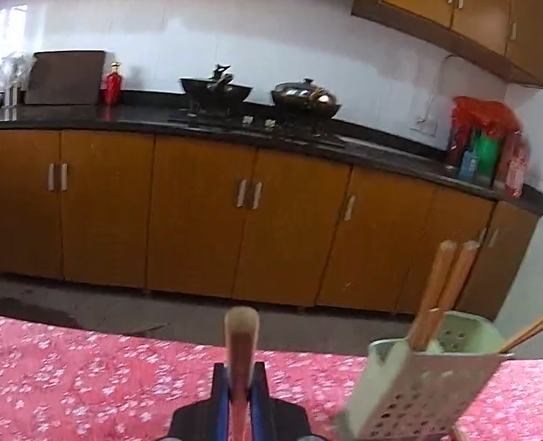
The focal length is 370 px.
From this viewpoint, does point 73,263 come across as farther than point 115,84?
No

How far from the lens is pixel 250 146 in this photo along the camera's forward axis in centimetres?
136.9

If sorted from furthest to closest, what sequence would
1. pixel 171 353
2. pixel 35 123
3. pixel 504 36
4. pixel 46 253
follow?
pixel 504 36
pixel 46 253
pixel 35 123
pixel 171 353

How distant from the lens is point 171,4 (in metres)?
1.626

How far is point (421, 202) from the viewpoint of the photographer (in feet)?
5.056

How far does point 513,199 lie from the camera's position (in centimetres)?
161.6

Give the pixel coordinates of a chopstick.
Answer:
(241, 355)

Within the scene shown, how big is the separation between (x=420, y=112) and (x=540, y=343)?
55.66 inches

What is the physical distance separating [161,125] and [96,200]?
393 mm

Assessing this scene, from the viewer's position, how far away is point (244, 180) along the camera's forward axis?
55.56 inches

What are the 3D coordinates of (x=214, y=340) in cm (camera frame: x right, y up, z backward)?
(-22.3, -46.9, -139.5)

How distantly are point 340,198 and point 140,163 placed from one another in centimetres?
78.8

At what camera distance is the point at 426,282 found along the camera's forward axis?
1701mm

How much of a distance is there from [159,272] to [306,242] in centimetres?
62.8

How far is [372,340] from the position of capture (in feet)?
5.235

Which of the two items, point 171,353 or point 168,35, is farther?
point 168,35

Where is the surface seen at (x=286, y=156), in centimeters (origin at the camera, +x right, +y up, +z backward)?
(5.8, 24.4, -140.3)

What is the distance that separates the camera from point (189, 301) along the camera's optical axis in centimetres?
161.6
